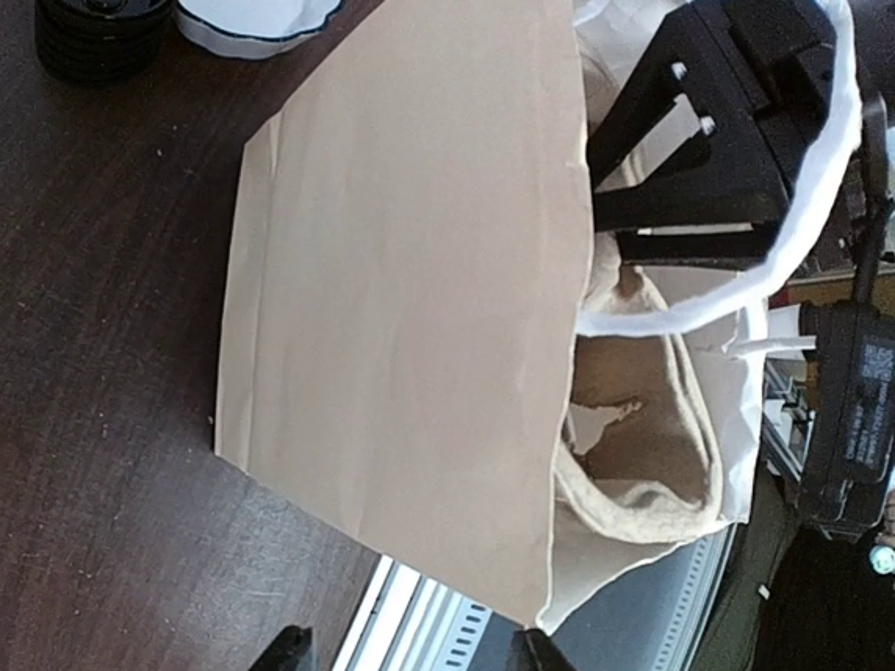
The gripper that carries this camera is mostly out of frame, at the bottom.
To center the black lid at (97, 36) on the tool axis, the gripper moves 0.178 m to the left and 0.174 m up.
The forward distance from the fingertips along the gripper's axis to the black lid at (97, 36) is 0.213 m.
